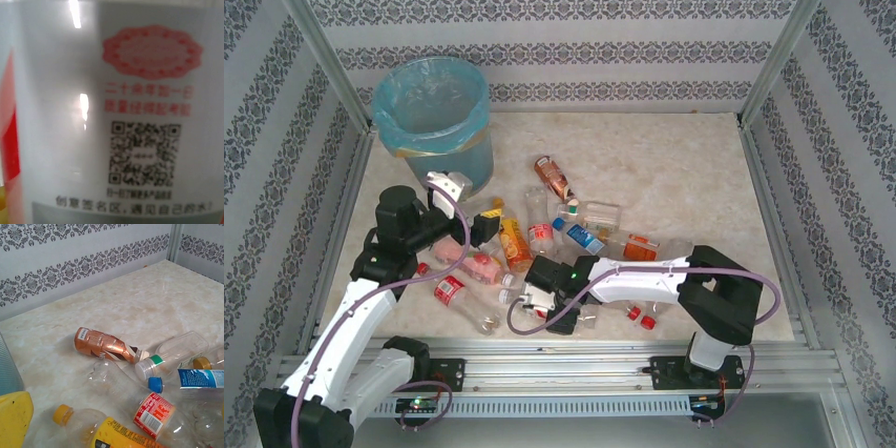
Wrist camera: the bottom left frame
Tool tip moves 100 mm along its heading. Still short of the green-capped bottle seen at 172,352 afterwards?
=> Yes.
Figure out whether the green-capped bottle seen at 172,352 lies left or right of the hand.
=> right
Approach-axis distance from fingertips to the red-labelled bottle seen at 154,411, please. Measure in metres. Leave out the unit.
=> 0.140
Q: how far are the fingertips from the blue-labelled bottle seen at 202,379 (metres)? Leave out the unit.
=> 0.285
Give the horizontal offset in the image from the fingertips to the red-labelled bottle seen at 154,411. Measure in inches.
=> right by 1.6
